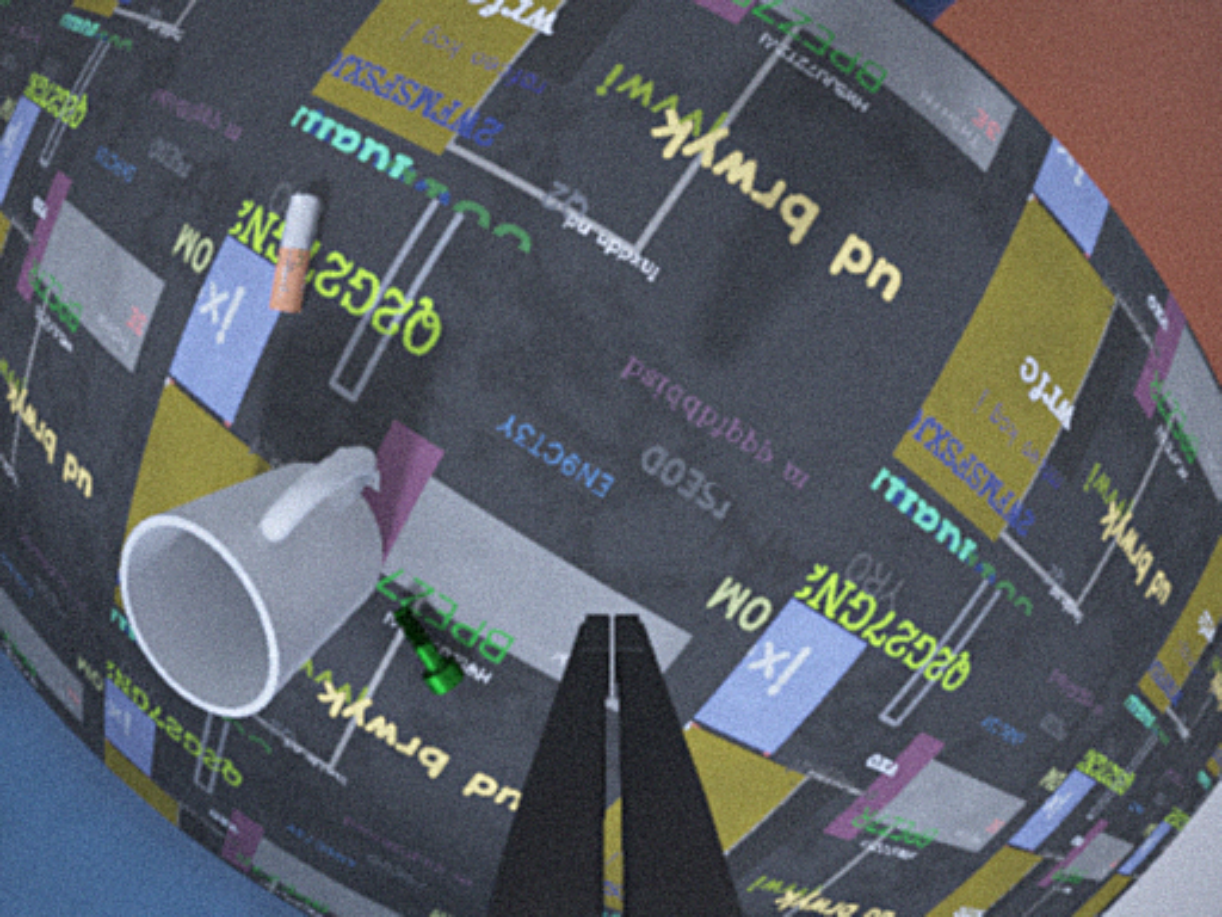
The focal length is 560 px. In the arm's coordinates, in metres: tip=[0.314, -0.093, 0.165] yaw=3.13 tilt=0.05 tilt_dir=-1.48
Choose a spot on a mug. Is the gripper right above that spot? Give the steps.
Mug: at (287, 581)
Spot straight below the gripper: (613, 521)
Error right in the picture ≈ -0.104 m
Error up in the picture ≈ 0.000 m
Picture right, in the arm's axes = (cos(yaw), sin(yaw)) = (cos(3.13), sin(3.13)) = (-1.000, 0.012)
Picture up, in the arm's axes = (-sin(yaw), cos(yaw)) = (-0.012, -1.000)
Move = error right × picture right + error up × picture up = -0.104 × (-1.000, 0.012) + 0.000 × (-0.012, -1.000) = (0.104, -0.001) m
Target = tip + move = (0.314, -0.093) + (0.104, -0.001) = (0.418, -0.094) m
Length of the move = √(0.104² + (-0.001)²) = 0.104 m
Lined up (within 0.02 m)? 0.104 ≥ 0.02, so no
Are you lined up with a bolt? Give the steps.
Bolt: at (437, 667)
Spot straight below the gripper: (613, 521)
Error right in the picture ≈ -0.077 m
Error up in the picture ≈ -0.065 m
Picture right, in the arm's axes = (cos(yaw), sin(yaw)) = (cos(3.13), sin(3.13)) = (-1.000, 0.012)
Picture up, in the arm's axes = (-sin(yaw), cos(yaw)) = (-0.012, -1.000)
Move = error right × picture right + error up × picture up = -0.077 × (-1.000, 0.012) + (-0.065) × (-0.012, -1.000) = (0.078, 0.064) m
Target = tip + move = (0.314, -0.093) + (0.078, 0.064) = (0.392, -0.029) m
Length of the move = √(0.078² + 0.064²) = 0.101 m
Lined up (within 0.02 m)? 0.101 ≥ 0.02, so no
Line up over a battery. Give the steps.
Battery: at (294, 254)
Spot straight below the gripper: (613, 521)
Error right in the picture ≈ -0.132 m
Error up in the picture ≈ 0.115 m
Picture right, in the arm's axes = (cos(yaw), sin(yaw)) = (cos(3.13), sin(3.13)) = (-1.000, 0.012)
Picture up, in the arm's axes = (-sin(yaw), cos(yaw)) = (-0.012, -1.000)
Move = error right × picture right + error up × picture up = -0.132 × (-1.000, 0.012) + 0.115 × (-0.012, -1.000) = (0.131, -0.117) m
Target = tip + move = (0.314, -0.093) + (0.131, -0.117) = (0.445, -0.210) m
Length of the move = √(0.131² + (-0.117)²) = 0.176 m
Lined up already (within 0.02 m)? 0.176 ≥ 0.02, so no
